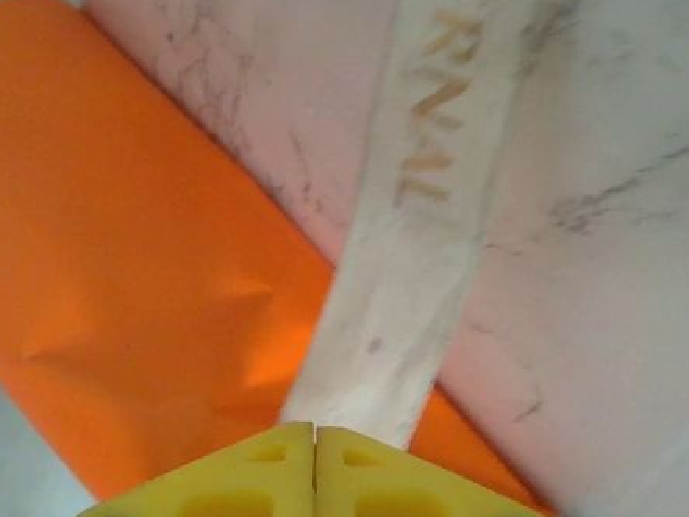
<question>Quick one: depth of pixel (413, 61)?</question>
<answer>117 mm</answer>
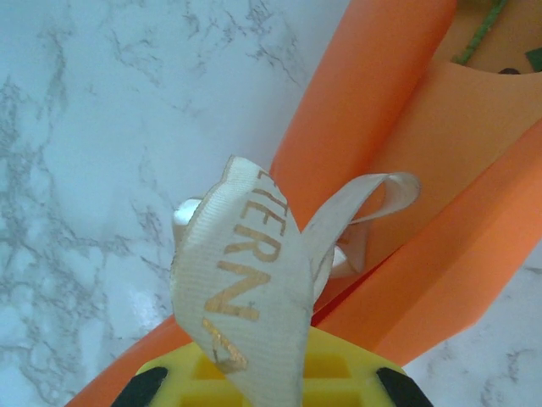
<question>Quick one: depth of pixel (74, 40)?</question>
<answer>300 mm</answer>
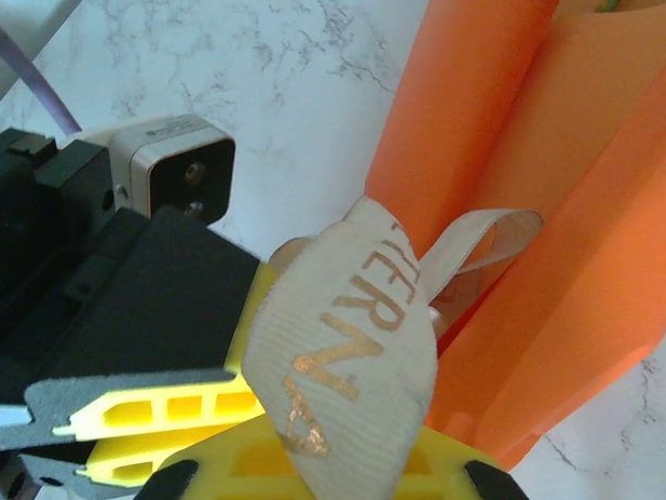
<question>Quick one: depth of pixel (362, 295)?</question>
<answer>62 mm</answer>
